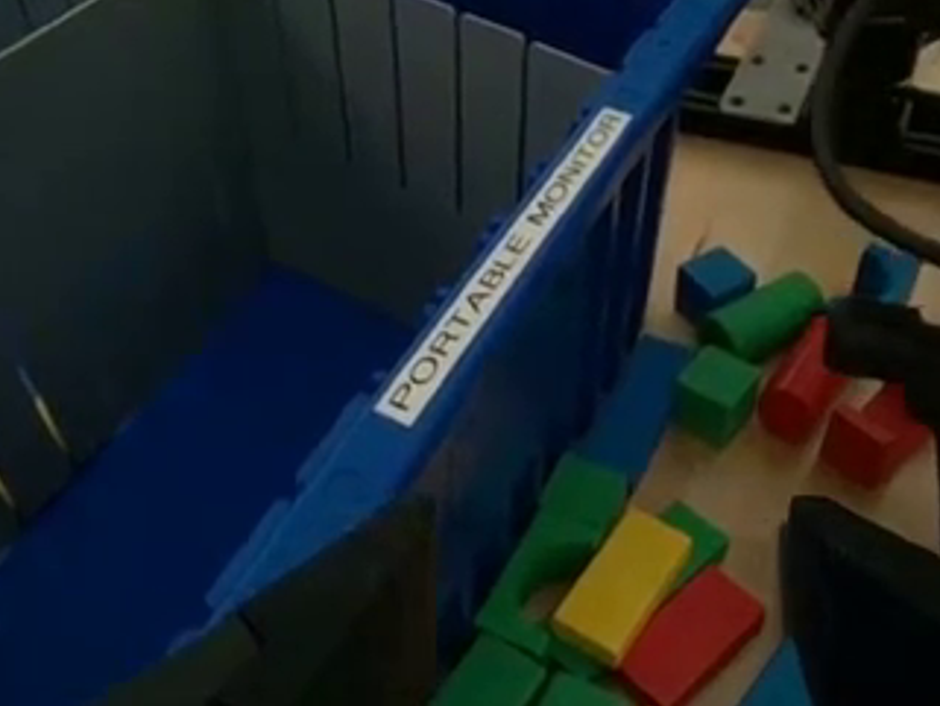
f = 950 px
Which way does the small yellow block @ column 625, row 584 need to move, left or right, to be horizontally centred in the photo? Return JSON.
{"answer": "left"}
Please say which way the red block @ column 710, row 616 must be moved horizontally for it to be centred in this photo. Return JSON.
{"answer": "left"}
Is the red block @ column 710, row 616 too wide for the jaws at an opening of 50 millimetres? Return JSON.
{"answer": false}
